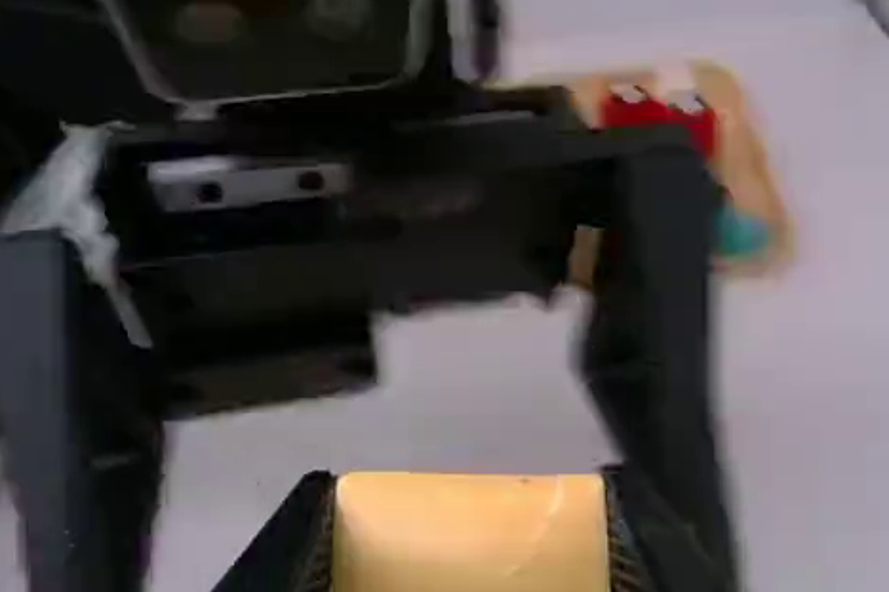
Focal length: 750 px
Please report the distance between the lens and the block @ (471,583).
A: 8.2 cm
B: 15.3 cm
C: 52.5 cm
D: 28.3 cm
A
